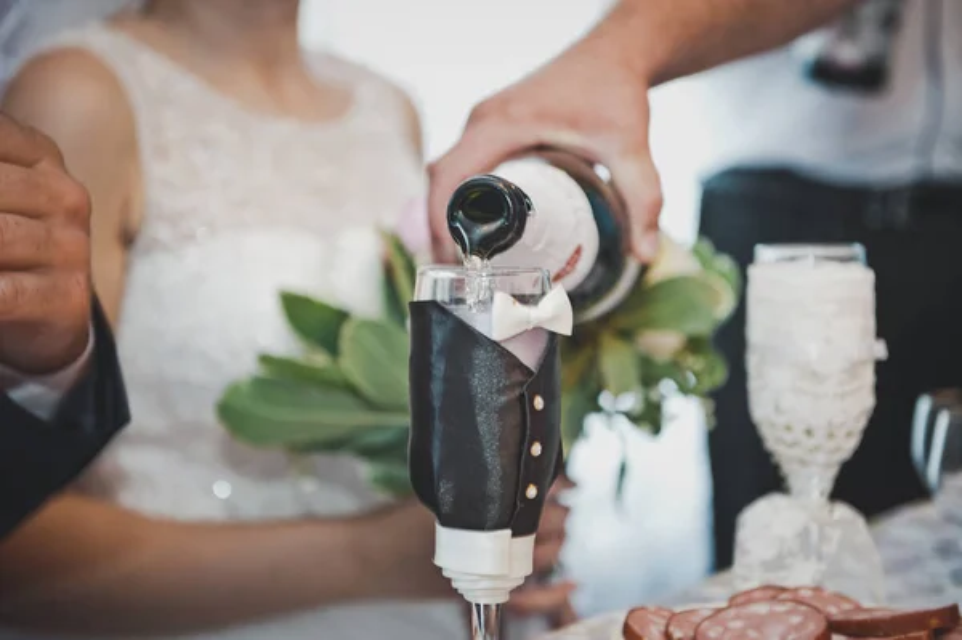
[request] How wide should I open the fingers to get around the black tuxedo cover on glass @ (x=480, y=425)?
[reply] 7.1 cm
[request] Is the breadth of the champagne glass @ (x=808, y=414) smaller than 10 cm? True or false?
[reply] true
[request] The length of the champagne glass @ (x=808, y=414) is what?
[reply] 19.7 cm
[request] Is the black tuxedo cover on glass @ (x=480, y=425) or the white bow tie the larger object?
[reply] the black tuxedo cover on glass
